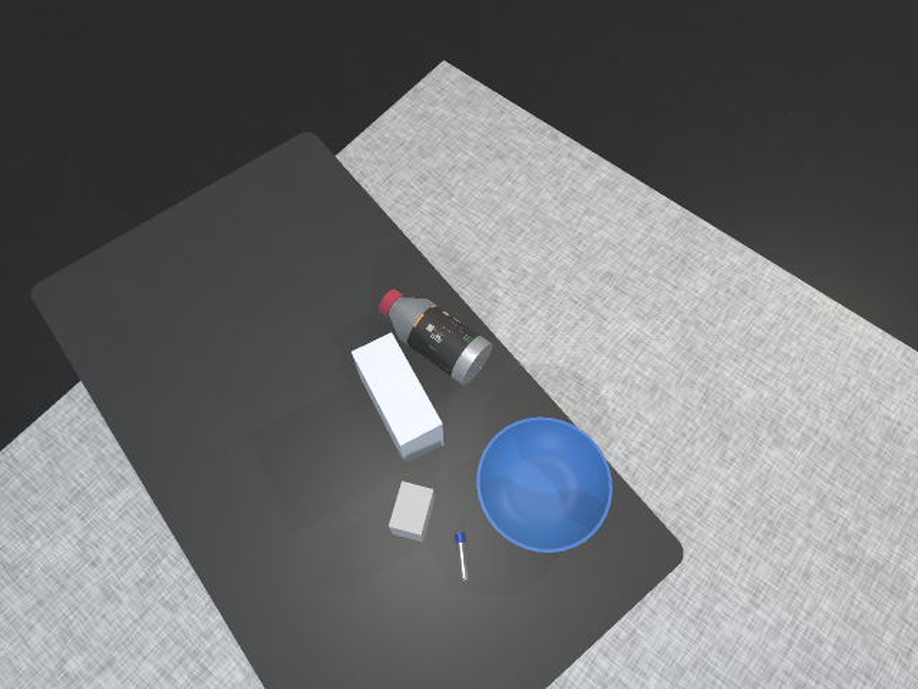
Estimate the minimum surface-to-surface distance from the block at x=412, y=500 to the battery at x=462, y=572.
Approx. 0.029 m.
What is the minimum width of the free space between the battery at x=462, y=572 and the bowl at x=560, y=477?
Approx. 0.034 m.
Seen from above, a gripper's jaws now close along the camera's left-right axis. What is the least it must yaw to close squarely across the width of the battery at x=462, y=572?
Approx. 7 degrees.
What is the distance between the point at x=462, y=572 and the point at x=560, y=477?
Approx. 0.139 m.
